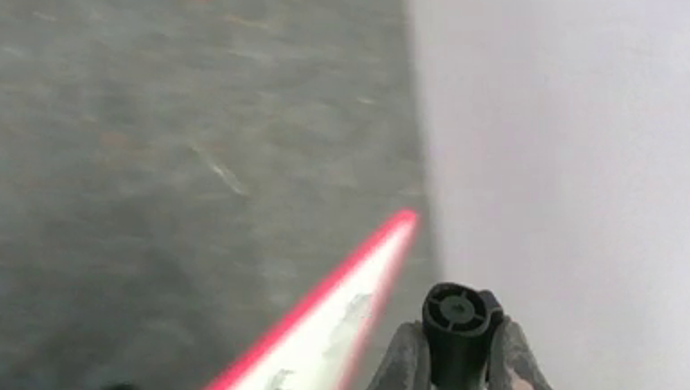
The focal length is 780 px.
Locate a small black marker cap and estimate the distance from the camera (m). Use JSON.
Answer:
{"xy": [460, 326], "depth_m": 0.131}

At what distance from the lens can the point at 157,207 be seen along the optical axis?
59.4 cm

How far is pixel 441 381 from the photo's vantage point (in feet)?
0.346

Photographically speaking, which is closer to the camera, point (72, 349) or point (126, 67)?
point (72, 349)

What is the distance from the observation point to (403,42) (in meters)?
0.959

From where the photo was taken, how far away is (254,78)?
711 millimetres

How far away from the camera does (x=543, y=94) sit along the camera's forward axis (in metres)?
0.920

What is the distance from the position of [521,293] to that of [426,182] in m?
0.181

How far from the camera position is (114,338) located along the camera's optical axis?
1.784ft

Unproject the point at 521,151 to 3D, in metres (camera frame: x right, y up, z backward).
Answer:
(0.218, 0.053, -0.932)

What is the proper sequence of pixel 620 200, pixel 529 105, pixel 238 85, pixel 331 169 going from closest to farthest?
pixel 238 85, pixel 331 169, pixel 620 200, pixel 529 105

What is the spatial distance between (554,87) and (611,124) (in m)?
0.085

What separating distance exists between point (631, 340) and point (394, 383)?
0.830m

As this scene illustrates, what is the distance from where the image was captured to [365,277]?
464 millimetres

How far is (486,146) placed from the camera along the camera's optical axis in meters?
0.957

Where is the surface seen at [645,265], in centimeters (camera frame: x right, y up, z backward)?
(34.5, -8.0, -84.8)

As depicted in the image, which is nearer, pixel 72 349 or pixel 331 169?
pixel 72 349

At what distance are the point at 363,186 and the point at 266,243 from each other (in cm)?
17.8
